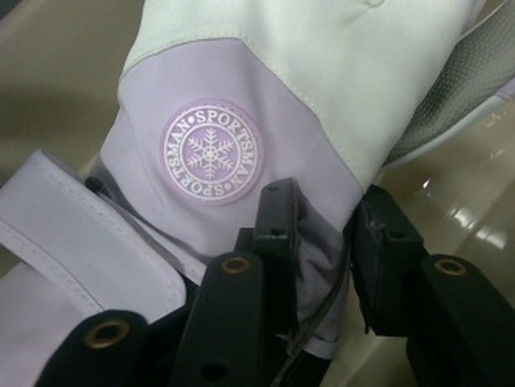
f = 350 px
Q1. Is the round snowflake badge more than 10 millimeters in width?
[A] No
[B] Yes
A1. B

Q2. How far from the camera would you say the round snowflake badge is?
[A] 303 millimeters
[B] 162 millimeters
[C] 86 millimeters
A2. C

